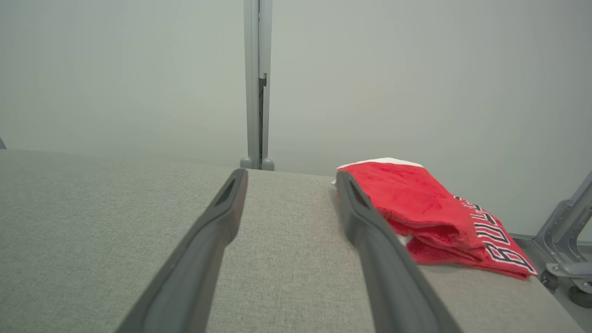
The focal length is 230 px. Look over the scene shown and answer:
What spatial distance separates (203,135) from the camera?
2.354ft

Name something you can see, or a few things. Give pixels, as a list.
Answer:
- caster [581,297]

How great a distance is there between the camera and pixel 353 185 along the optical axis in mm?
97

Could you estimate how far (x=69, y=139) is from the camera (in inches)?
30.43

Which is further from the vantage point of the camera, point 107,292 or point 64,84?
point 64,84

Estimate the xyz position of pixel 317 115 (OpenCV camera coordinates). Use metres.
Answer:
(0.071, -0.140, 0.662)

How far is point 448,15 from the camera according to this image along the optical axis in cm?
52.1

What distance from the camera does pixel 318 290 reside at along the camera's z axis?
0.723ft

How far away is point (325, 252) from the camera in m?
0.263

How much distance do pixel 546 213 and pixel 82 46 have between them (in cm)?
157.5

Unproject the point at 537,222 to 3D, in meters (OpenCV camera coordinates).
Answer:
(0.863, 0.211, 0.756)

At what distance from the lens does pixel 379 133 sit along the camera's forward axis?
0.670 meters

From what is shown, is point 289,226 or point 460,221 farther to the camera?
point 289,226

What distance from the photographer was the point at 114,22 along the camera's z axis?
593 mm

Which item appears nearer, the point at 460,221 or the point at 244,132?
the point at 460,221

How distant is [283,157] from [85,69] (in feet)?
2.128

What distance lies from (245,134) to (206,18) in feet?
1.041

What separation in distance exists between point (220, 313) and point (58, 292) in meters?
0.152
